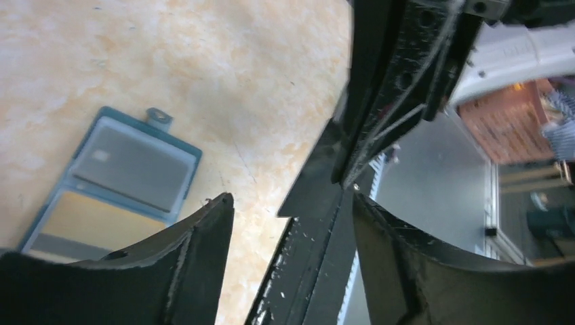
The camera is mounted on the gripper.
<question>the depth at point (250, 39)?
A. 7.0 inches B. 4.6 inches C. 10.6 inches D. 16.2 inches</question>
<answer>D</answer>
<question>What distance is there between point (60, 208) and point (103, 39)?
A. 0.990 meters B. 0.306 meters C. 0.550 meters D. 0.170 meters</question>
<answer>D</answer>
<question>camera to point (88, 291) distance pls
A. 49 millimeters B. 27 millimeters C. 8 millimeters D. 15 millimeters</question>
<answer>A</answer>
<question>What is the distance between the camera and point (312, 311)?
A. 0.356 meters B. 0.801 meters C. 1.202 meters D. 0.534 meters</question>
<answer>A</answer>
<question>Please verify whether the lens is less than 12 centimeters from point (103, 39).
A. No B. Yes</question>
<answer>A</answer>
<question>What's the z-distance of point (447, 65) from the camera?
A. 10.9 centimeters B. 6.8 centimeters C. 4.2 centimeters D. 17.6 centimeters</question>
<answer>D</answer>
